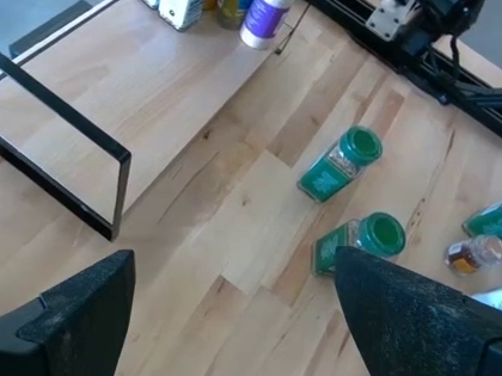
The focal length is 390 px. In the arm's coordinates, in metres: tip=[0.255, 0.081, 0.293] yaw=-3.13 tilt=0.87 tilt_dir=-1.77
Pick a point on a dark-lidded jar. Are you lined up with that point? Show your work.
Dark-lidded jar: pixel (355, 150)
Going straight down, the gripper lands at: (130, 362)
Gap right in the image ~ 0.211 m
Gap up in the image ~ 0.202 m
Image right, in the arm's axes = (cos(yaw), sin(yaw)) = (cos(-3.13), sin(-3.13)) = (-1.000, -0.012)
Image up, in the arm's axes = (-sin(yaw), cos(yaw)) = (0.012, -1.000)
Move = gap right * image right + gap up * image up = 0.211 * (-1.000, -0.012) + 0.202 * (0.012, -1.000) = (-0.209, -0.205) m
New position = tip + move = (0.255, 0.081) + (-0.209, -0.205) = (0.046, -0.124) m
Distance to move = sqrt((-0.209)**2 + (-0.205)**2) = 0.293 m
Lined up (within 0.02 m)? 0.293 >= 0.02, so no
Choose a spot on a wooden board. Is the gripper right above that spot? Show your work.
Wooden board: pixel (238, 341)
Going straight down, the gripper lands at: (130, 362)
Gap right in the image ~ 0.109 m
Gap up in the image ~ 0.022 m
Image right, in the arm's axes = (cos(yaw), sin(yaw)) = (cos(-3.13), sin(-3.13)) = (-1.000, -0.012)
Image up, in the arm's axes = (-sin(yaw), cos(yaw)) = (0.012, -1.000)
Move = gap right * image right + gap up * image up = 0.109 * (-1.000, -0.012) + 0.022 * (0.012, -1.000) = (-0.109, -0.023) m
New position = tip + move = (0.255, 0.081) + (-0.109, -0.023) = (0.146, 0.058) m
Distance to move = sqrt((-0.109)**2 + (-0.023)**2) = 0.111 m
Lined up (within 0.02 m)? 0.111 >= 0.02, so no
